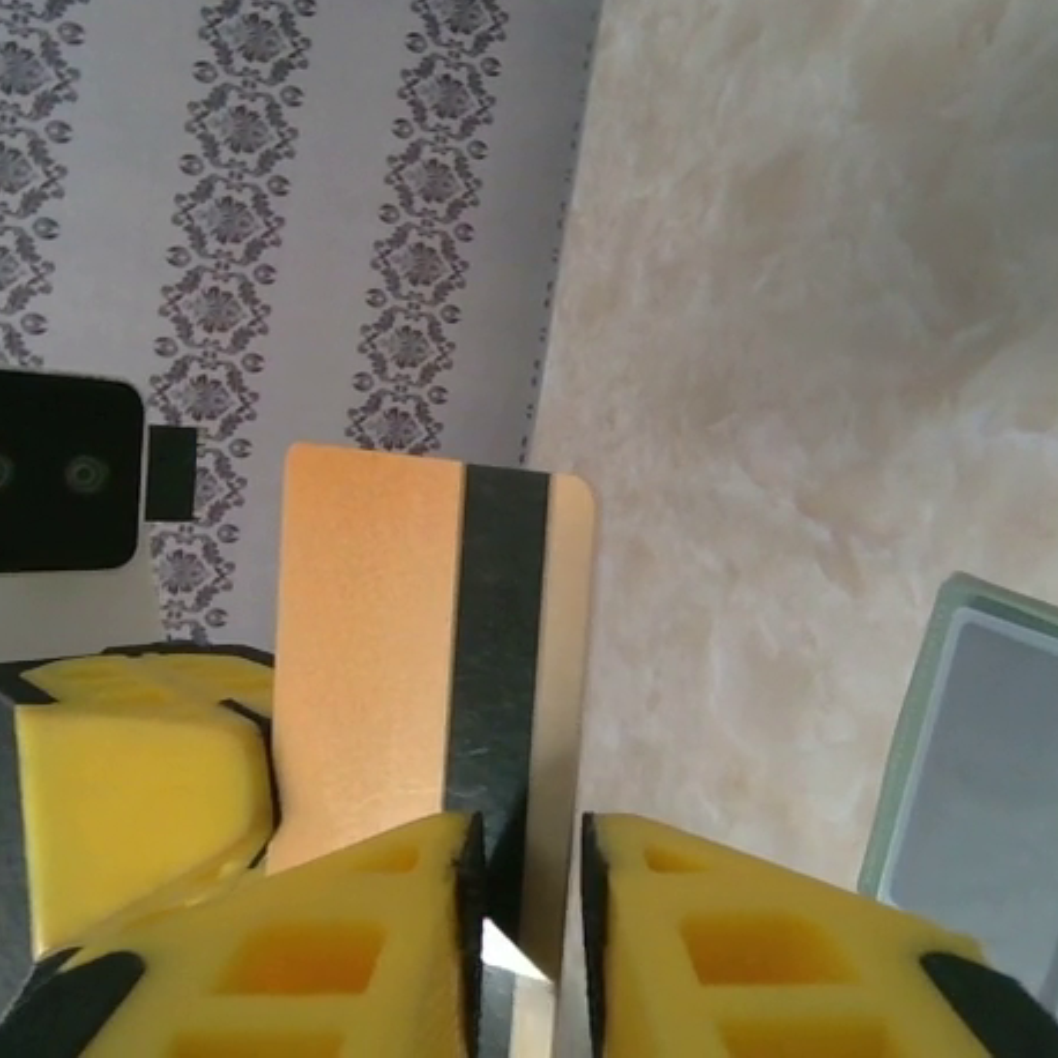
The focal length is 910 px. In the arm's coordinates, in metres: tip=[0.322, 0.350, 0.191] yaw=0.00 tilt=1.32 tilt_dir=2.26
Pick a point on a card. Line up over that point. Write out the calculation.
Card: pixel (437, 643)
Going straight down, the gripper lands at: (535, 856)
Gap right in the image ≈ -0.004 m
Gap up in the image ≈ 0.022 m
Image right, in the arm's axes = (cos(yaw), sin(yaw)) = (cos(0.00), sin(0.00)) = (1.000, 0.000)
Image up, in the arm's axes = (-sin(yaw), cos(yaw)) = (0.000, 1.000)
Move = gap right × image right + gap up × image up = -0.004 × (1.000, 0.000) + 0.022 × (0.000, 1.000) = (-0.004, 0.022) m
New position = tip + move = (0.322, 0.350) + (-0.004, 0.022) = (0.318, 0.372) m
Length of the move = √((-0.004)² + 0.022²) = 0.022 m
Lined up before moving (within 0.02 m)? 0.022 ≥ 0.02, so no
